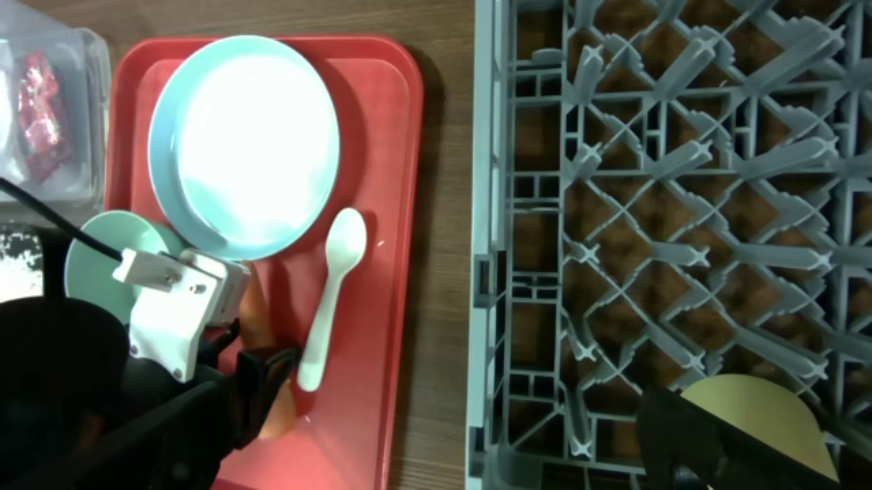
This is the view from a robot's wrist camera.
### Which way must the camera pan, left or right, for the grey rack seen at (616, 279) to leave the frame without ever passing the middle?
left

### If the centre marker had to be moved to sit on the cup seen at (119, 229), should the marker go right or left?
left

